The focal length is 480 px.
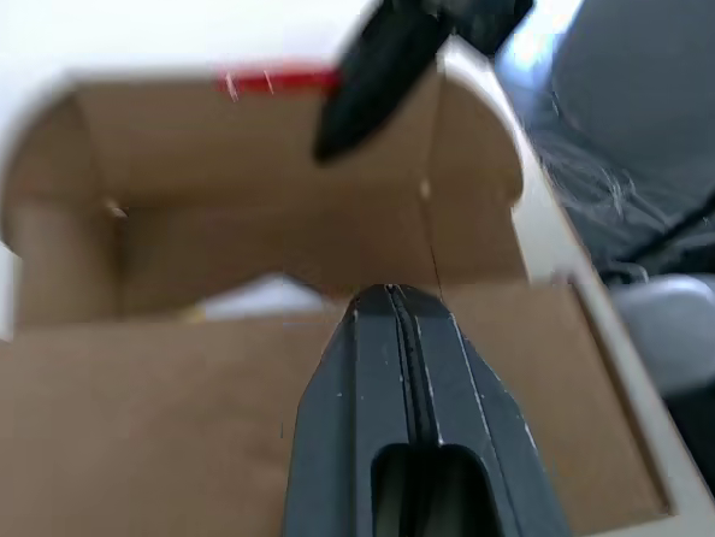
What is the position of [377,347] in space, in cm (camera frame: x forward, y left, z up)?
(6.8, -0.3, -1.1)

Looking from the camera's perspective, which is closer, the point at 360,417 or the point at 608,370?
the point at 360,417

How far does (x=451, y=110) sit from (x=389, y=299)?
0.169m

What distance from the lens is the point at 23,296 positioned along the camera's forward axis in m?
0.163

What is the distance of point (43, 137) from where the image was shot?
192 millimetres

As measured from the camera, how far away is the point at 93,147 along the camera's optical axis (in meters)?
0.214

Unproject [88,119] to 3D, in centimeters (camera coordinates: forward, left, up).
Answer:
(20.3, 11.6, 6.4)

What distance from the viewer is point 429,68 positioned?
18.0 centimetres

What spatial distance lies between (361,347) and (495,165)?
0.595ft

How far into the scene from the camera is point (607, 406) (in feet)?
0.355

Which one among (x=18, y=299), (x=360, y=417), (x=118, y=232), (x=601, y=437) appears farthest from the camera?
(x=118, y=232)

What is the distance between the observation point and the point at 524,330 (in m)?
0.111

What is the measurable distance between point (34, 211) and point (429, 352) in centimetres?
18.2

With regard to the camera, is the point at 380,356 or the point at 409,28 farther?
the point at 409,28

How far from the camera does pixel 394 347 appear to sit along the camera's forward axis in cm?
6.9

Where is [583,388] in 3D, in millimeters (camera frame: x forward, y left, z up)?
(108, -52, -28)

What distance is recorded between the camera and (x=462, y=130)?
0.756ft

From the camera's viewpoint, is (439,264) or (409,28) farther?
(439,264)

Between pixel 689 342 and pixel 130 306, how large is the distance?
350 millimetres

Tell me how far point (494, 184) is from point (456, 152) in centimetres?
2.7

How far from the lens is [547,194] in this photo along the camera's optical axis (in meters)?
0.248

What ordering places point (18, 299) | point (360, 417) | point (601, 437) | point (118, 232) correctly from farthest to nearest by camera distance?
point (118, 232) → point (18, 299) → point (601, 437) → point (360, 417)
